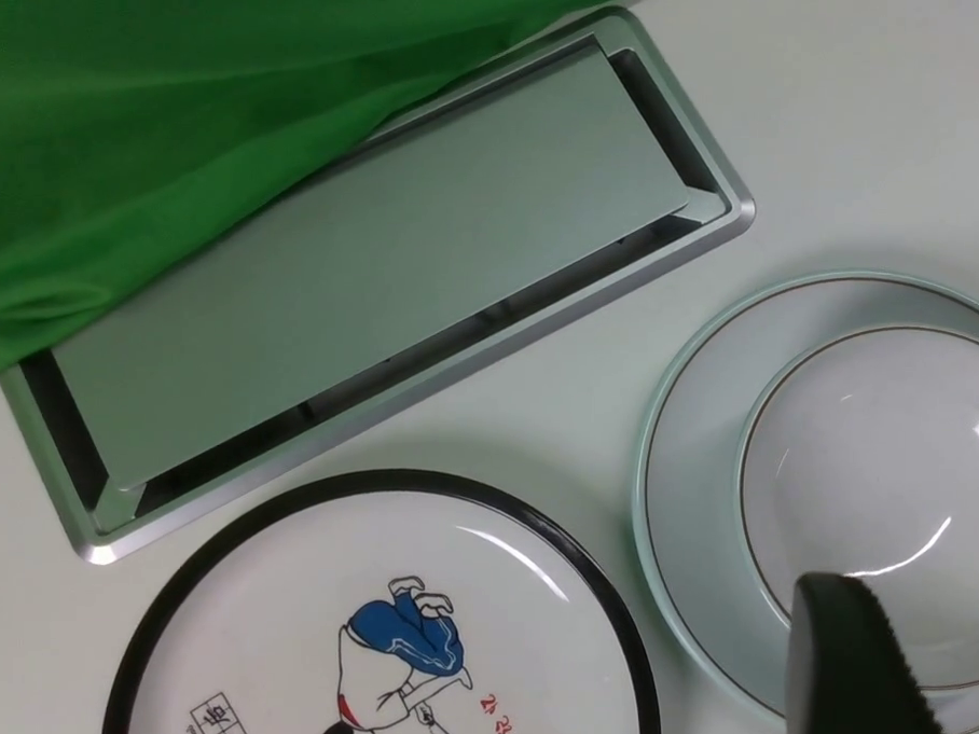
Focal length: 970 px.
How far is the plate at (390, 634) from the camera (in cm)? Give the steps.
Actual span: about 16.7 cm
Edge pixels: (140, 622), (632, 622)
Span in pixels = 632 - 140 = 492 px
Depth = focal length * actual span / span in pixels = 970 * 16.7 / 492 = 32.9 cm
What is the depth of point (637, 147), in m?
0.405
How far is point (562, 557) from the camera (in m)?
0.349
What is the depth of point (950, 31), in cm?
43.3
